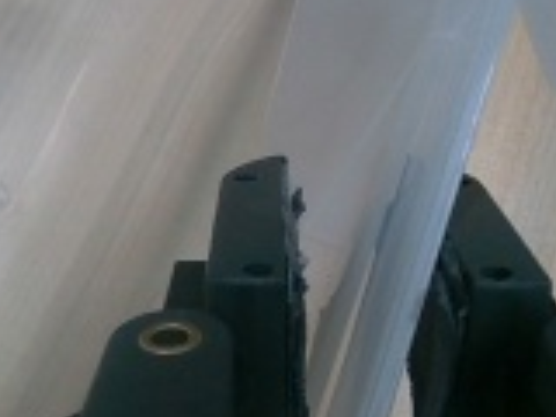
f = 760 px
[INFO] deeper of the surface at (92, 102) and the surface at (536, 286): The surface at (92, 102)
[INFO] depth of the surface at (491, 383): 7.8 centimeters
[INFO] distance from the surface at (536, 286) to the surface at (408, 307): 1.3 centimeters
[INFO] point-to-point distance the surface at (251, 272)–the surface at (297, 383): 1.3 centimeters
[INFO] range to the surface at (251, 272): 7.9 centimeters
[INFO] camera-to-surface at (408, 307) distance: 7.6 centimeters
